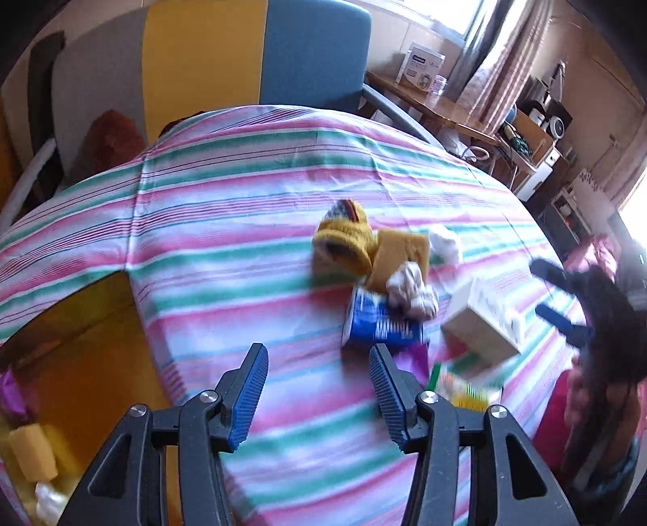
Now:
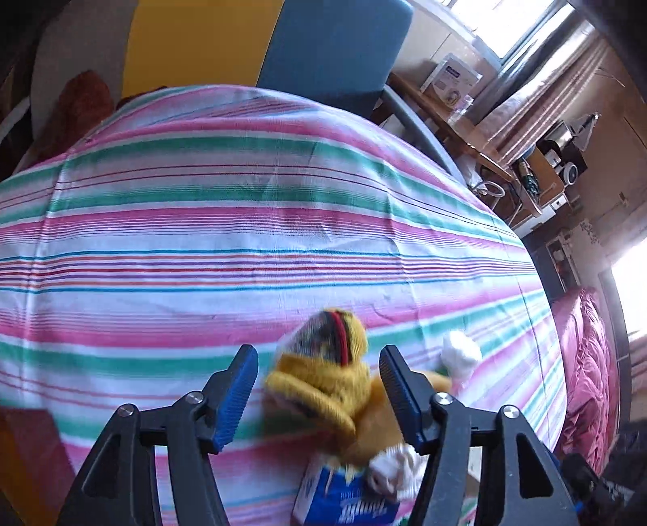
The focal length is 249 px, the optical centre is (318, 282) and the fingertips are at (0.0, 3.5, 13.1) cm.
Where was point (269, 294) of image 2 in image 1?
[307, 213]
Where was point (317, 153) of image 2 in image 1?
[320, 136]
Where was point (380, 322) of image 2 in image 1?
[380, 226]
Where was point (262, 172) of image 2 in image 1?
[288, 152]
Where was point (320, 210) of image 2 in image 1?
[329, 169]
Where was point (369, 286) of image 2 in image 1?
[369, 208]
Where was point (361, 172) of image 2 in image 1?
[350, 144]
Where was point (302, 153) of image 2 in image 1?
[310, 138]
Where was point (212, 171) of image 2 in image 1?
[258, 155]
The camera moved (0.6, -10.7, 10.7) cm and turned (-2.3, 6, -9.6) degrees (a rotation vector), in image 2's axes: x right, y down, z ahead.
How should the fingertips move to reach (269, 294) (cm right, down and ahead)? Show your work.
In image 1: (307, 213)
Lens distortion: small
Without the rotation = (307, 213) rotated by (2.3, -6, 9.6) degrees = (293, 198)
Disparity in y = 198 − 294 = -96 px
Pixels from centre = 198 − 282 = -84 px
Depth = (focal length × move down − pixels from centre × move ahead) ÷ disparity = (249 × (-10.7) − (-84) × 10.7) ÷ (-96) = (-2664.3 − (-898.8)) ÷ (-96) = -1765.5 ÷ (-96) = 18.4 cm
Right of the camera = (x − centre x) × depth ÷ focal length = (269 − 318) × 18.4 ÷ 249 = -3.6 cm
Down from the camera = (y − centre y) × depth ÷ focal length = (294 − 282) × 18.4 ÷ 249 = 0.9 cm
From the fingertips = (right, down, depth) − fingertips = (-3.6, 0.9, 18.4) − (0.0, 3.5, 13.1) = (-3.6, -2.6, 5.3) cm
Would closing now pinch that exact spot? no
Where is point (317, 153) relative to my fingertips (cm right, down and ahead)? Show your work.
In image 1: (320, 136)
Lens distortion: too large to triangulate
Depth by eye ≈ 20.5 cm
Right of the camera ≈ -0.1 cm
Down from the camera ≈ -11.7 cm
From the fingertips = (right, down, depth) − fingertips = (-0.1, -11.7, 20.5) − (0.0, 3.5, 13.1) = (-0.1, -15.2, 7.4) cm
Would closing now pinch that exact spot? no
